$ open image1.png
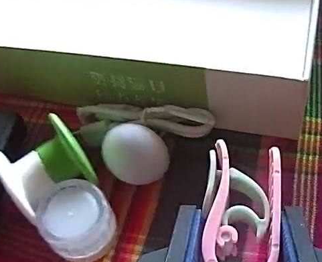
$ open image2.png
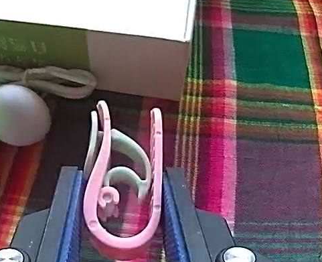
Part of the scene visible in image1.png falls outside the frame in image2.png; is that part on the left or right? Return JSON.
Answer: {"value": "left"}
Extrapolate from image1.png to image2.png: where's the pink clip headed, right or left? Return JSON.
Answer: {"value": "left"}
